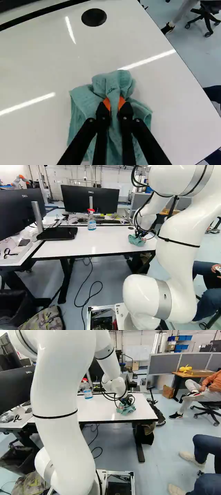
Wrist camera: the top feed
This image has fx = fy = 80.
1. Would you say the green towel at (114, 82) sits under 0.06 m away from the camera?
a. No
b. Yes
a.
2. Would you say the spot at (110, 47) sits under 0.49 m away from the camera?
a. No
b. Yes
b.
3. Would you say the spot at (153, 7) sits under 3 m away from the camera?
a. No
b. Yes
b.
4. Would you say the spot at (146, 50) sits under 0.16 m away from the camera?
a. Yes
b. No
b.
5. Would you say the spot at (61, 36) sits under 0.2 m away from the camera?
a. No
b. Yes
a.
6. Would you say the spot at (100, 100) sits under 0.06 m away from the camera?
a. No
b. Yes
a.
